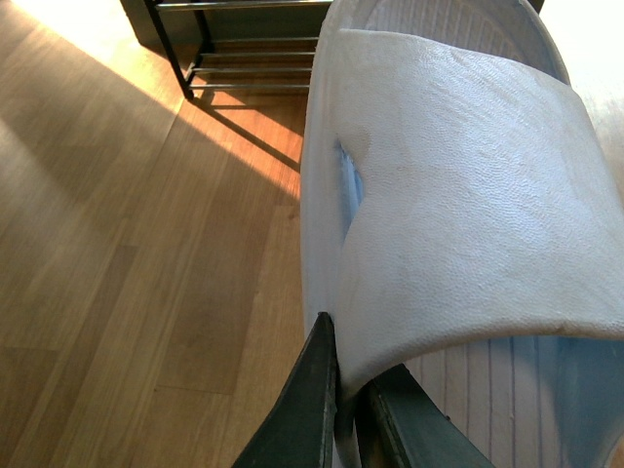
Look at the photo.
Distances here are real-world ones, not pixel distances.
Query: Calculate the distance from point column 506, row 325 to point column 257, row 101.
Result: 0.801 meters
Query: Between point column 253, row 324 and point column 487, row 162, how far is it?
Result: 0.522 meters
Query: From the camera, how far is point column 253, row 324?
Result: 0.564 meters
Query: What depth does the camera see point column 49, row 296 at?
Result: 0.608 meters
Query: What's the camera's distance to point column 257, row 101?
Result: 0.792 meters
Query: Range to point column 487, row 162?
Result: 0.075 meters
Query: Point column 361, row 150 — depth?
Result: 0.087 meters
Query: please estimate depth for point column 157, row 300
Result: 0.598 meters
